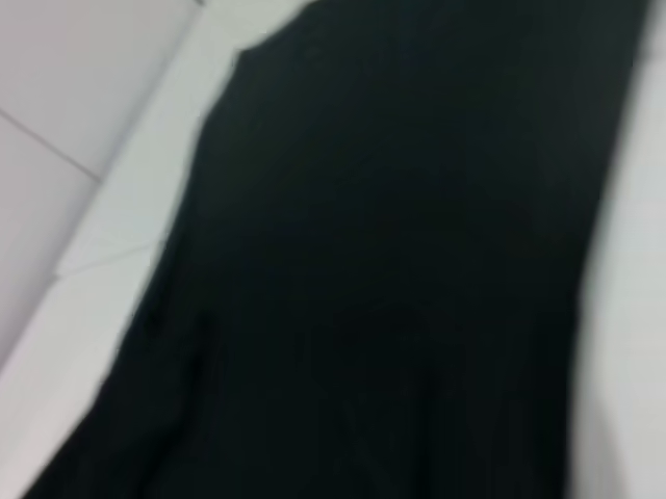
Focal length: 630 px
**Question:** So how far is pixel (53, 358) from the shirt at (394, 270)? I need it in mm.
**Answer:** Approximately 495 mm.

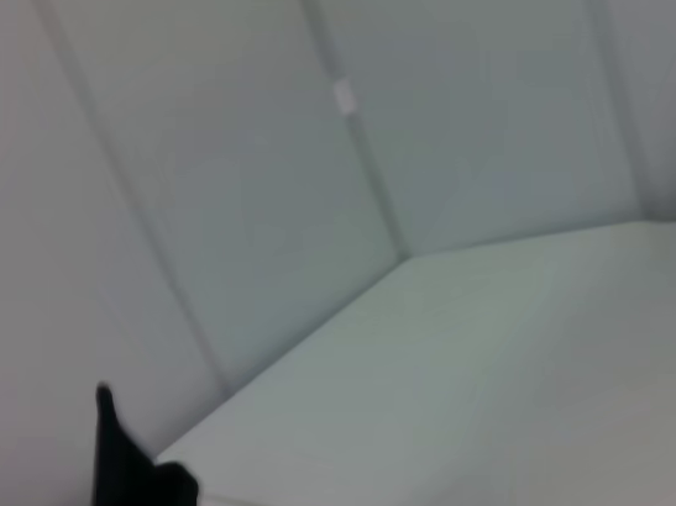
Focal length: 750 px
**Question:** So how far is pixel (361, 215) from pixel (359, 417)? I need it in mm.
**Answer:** Approximately 464 mm.

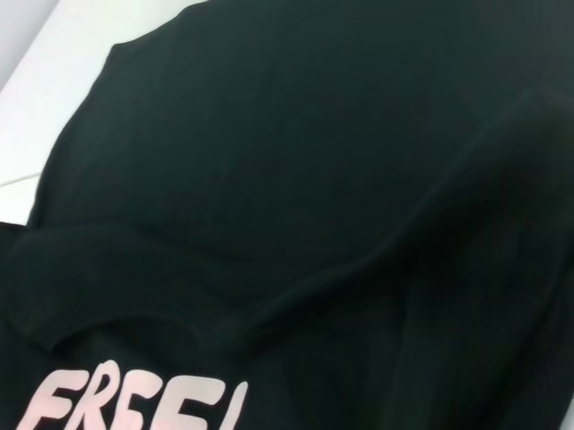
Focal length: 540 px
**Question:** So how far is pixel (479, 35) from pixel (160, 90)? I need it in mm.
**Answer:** Approximately 315 mm.

